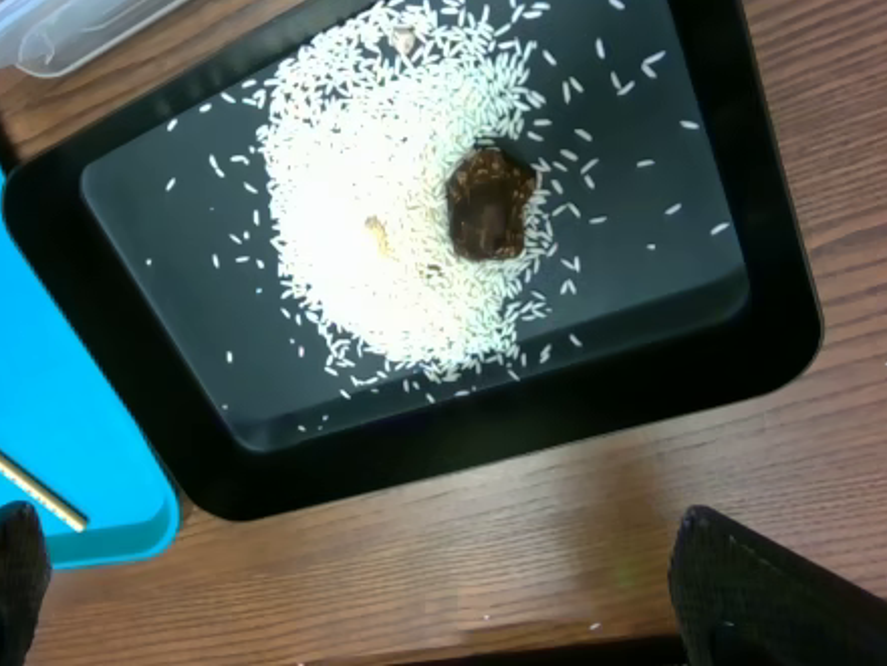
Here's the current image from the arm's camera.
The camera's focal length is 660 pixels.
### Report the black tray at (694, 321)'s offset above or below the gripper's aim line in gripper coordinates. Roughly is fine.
2 in down.

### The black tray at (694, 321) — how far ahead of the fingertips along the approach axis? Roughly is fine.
Approx. 7 in.

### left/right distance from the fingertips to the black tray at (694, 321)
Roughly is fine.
5 in to the right.

